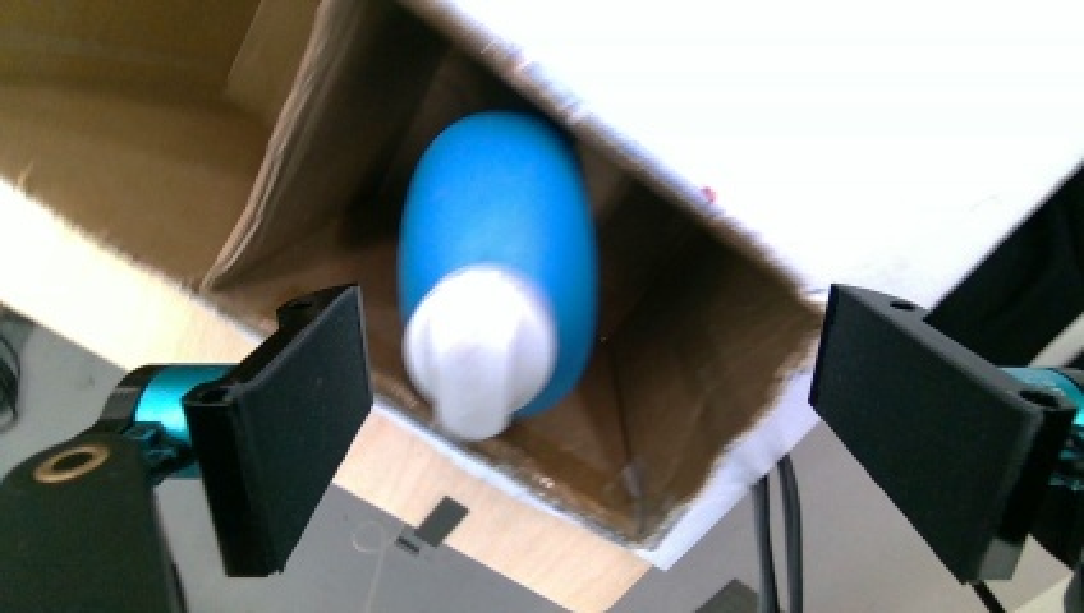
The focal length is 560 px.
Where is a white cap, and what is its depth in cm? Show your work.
Pixel: (499, 289)
Edges: (427, 399), (537, 289)
Span in the image = √((537 − 427)² + (399 − 289)²) = 156 px
Real span ≈ 3.4 cm
Distance from the camera = focal length × real span ÷ span in the image = 560 × 3.4 ÷ 156 = 12.2 cm
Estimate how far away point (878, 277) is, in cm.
30.7
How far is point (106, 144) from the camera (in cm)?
19.0
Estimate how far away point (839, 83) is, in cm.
27.4
